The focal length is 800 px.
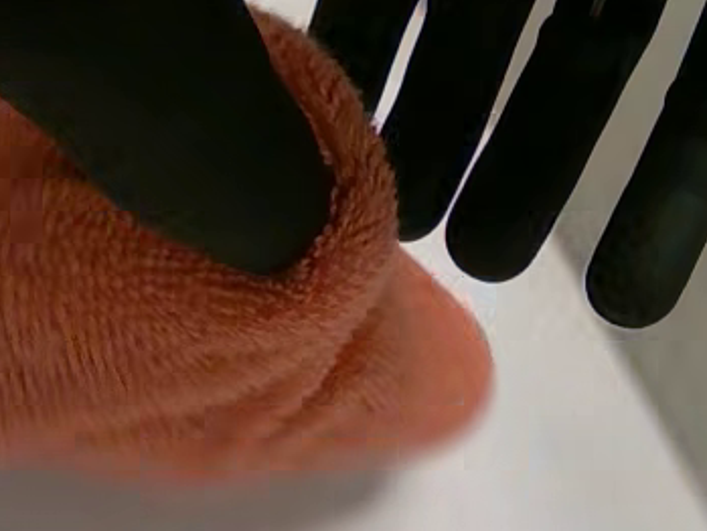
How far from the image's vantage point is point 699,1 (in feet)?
2.001

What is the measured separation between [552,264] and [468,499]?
324mm

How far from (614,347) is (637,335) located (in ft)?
0.068

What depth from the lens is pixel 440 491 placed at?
12.10 inches

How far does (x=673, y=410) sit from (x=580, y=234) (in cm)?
16.0

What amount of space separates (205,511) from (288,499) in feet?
0.108

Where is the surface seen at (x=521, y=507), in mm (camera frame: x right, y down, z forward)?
(75, 108, 348)

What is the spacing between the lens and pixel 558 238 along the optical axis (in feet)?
2.174

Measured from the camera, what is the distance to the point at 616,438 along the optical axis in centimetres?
49.9

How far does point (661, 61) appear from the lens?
626 millimetres

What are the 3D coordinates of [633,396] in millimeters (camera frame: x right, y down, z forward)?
(209, 98, 583)

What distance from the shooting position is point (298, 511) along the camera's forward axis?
0.242m

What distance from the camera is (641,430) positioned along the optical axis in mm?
550

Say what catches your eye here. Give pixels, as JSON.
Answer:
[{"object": "towel", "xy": [57, 311]}]

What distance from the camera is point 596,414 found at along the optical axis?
496 mm
